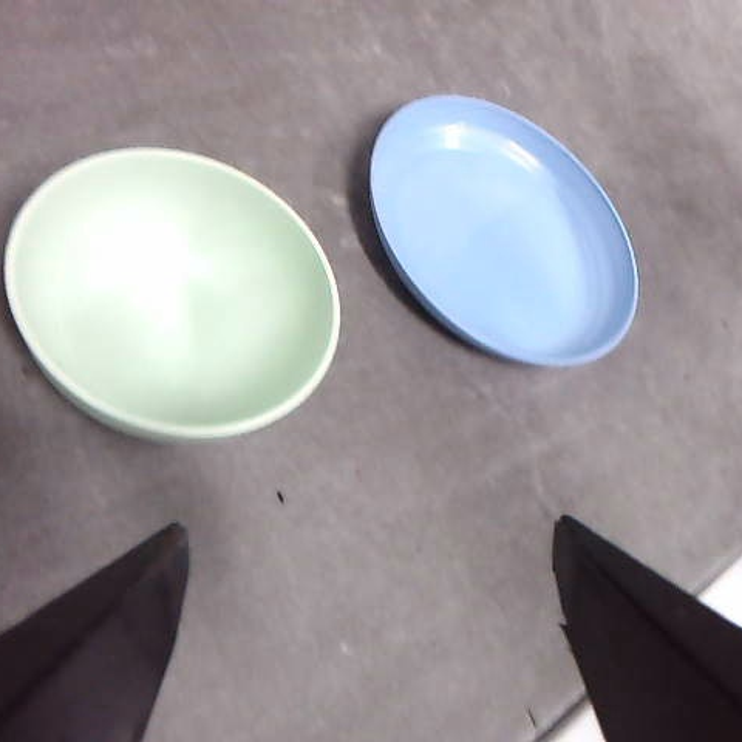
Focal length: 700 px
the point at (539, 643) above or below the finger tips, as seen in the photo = below
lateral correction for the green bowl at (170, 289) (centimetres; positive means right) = -10.1
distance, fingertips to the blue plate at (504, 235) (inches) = 15.1
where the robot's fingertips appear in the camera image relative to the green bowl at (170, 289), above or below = below
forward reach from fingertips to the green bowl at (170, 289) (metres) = 0.233
